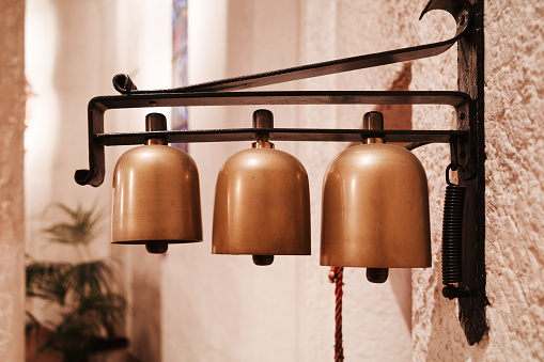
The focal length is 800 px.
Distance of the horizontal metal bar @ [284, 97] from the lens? 90.0 centimetres
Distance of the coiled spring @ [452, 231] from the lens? 90.2 centimetres
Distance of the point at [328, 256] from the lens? 82.6 centimetres
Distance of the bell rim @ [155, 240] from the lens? 86.7 centimetres
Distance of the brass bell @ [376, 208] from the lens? 80.0 centimetres
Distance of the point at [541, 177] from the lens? 83.1 centimetres
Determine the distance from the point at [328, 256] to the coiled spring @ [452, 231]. 16.6 centimetres
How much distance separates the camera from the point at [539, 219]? 83.3 centimetres
